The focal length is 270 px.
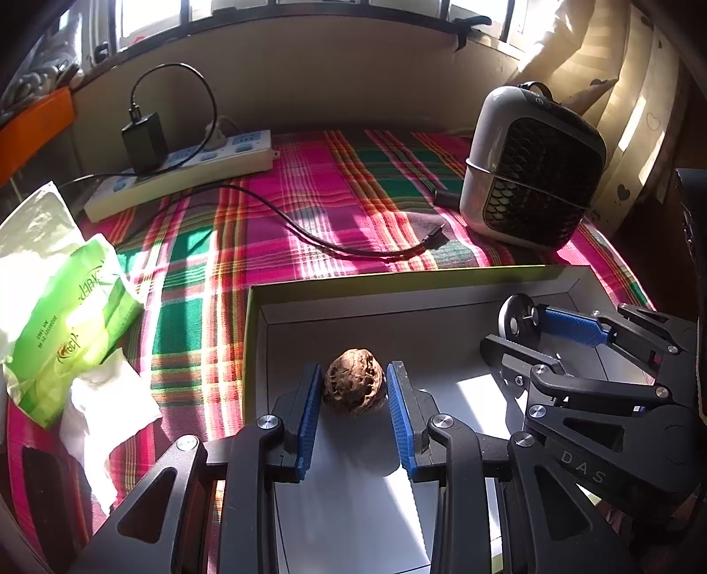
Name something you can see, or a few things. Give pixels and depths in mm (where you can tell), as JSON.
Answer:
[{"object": "green tissue pack", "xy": [71, 327]}, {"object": "disc", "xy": [518, 317], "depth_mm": 135}, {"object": "brown walnut", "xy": [354, 387], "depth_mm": 106}, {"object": "white power strip", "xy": [181, 170], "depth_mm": 221}, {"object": "shallow open box", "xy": [570, 283], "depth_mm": 169}, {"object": "black charger", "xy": [145, 142], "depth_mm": 193}]

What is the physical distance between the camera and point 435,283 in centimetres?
14.1

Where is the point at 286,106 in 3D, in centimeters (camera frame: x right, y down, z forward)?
(-10.5, -30.7, 34.0)

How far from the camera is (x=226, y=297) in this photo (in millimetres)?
159

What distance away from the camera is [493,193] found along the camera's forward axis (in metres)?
0.171

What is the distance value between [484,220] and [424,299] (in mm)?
95

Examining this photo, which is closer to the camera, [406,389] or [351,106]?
[406,389]

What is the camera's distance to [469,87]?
0.349m

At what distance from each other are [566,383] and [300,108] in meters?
0.465

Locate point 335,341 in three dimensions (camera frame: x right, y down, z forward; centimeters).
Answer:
(-0.9, 2.2, 14.5)

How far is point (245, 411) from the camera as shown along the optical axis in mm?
89

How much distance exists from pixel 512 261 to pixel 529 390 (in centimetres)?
12.9

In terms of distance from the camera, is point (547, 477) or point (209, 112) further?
point (209, 112)

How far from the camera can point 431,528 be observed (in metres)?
0.089

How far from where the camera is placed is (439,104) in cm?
37.7

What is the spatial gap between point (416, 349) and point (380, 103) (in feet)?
1.376

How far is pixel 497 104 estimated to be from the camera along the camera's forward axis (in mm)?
129

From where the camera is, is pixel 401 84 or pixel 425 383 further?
pixel 401 84
